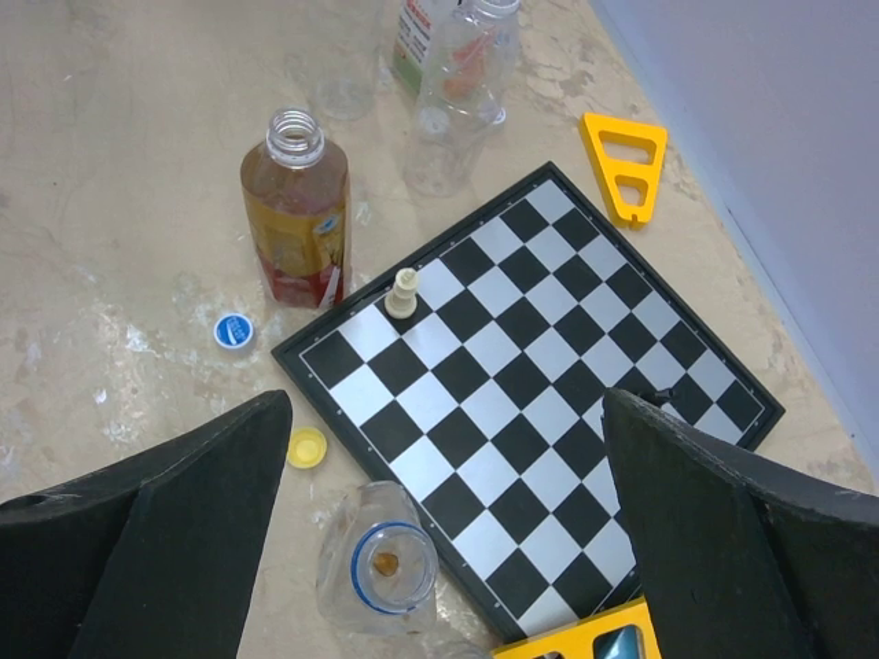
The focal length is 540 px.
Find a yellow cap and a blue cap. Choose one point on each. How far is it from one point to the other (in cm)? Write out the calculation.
Yellow cap: at (306, 449), depth ≈ 40.3 cm
Blue cap: at (234, 330), depth ≈ 41.2 cm
Gap in the image plane ≈ 10.7 cm
Depth gap = 41.2 - 40.3 = 0.9 cm
Straight-line distance = √(gap in the image plane² + depth gap²) = √(10.7² + 0.9²) = 10.7 cm
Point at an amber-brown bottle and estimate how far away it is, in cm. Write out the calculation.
Location: (294, 175)
Edge pixels: (246, 207), (349, 207)
Apparent span = 349 - 246 = 103 px
Actual span ≈ 6.2 cm
Distance = focal length × actual span / apparent span = 540 × 6.2 / 103 = 32.5 cm
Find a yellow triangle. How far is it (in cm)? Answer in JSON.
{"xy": [599, 129], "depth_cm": 55.5}
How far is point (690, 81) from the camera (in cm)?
58.2
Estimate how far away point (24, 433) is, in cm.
37.3
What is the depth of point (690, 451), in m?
0.10
